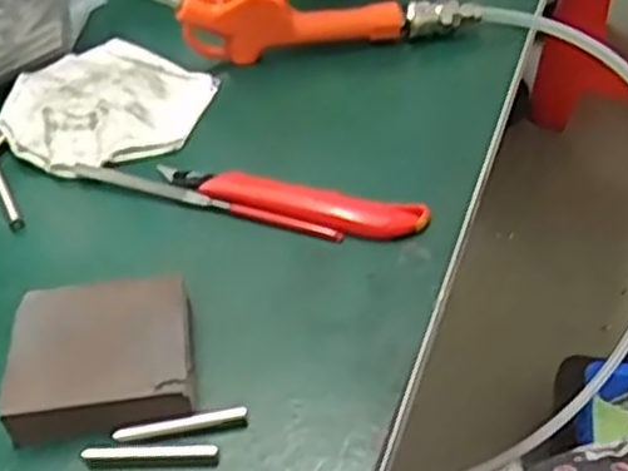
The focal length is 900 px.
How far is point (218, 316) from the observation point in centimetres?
44.1

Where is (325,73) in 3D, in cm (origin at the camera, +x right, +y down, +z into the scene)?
(0.8, -10.8, 59.7)

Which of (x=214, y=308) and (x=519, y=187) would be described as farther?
(x=519, y=187)

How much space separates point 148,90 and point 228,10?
0.231ft

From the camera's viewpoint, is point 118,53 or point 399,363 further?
point 118,53

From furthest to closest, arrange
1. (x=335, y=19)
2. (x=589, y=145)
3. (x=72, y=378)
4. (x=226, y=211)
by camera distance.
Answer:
(x=589, y=145)
(x=335, y=19)
(x=226, y=211)
(x=72, y=378)

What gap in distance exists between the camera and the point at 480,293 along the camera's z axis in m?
1.43

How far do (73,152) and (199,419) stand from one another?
0.649 ft

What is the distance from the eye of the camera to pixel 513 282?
4.702ft

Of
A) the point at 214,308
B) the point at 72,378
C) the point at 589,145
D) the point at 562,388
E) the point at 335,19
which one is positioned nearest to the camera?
the point at 72,378

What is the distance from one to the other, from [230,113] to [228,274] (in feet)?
0.53

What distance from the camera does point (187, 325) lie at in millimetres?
420

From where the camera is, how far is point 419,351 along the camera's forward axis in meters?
0.43

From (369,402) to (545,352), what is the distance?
3.540ft

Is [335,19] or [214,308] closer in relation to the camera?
[214,308]

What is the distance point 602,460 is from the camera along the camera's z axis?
32.7 cm

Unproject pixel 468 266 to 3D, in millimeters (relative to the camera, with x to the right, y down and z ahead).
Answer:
(247, 49, 1438)

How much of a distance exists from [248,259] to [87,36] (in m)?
0.27

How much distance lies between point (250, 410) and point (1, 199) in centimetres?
20.6

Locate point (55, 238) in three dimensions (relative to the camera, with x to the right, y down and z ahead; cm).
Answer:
(-14.0, 0.2, 48.9)

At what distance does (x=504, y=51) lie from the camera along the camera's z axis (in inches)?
24.26

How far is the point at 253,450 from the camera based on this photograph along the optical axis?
395 millimetres

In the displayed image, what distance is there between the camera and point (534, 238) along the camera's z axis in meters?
1.46
